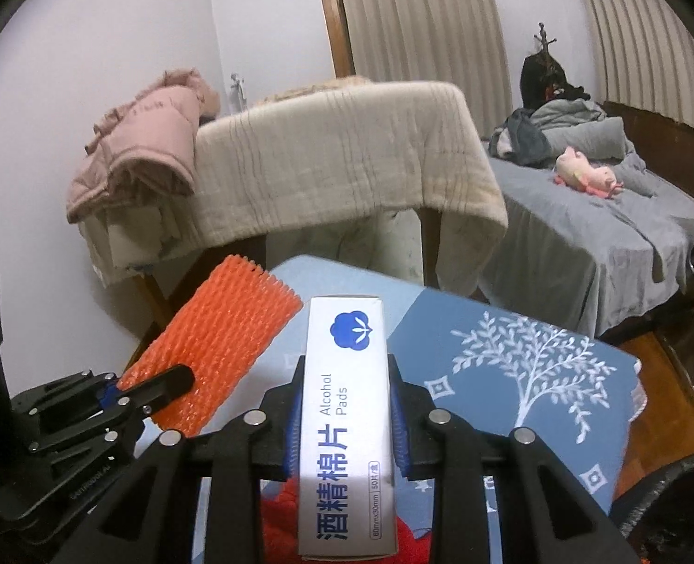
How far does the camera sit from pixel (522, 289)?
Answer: 86.1 cm from the camera.
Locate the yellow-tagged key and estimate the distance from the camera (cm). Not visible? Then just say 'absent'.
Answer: absent
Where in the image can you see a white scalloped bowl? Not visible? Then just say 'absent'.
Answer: absent
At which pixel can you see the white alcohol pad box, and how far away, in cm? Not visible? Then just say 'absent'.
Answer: (346, 420), 8.7 cm
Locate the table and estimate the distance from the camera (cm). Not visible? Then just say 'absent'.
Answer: (532, 373), 24.3 cm
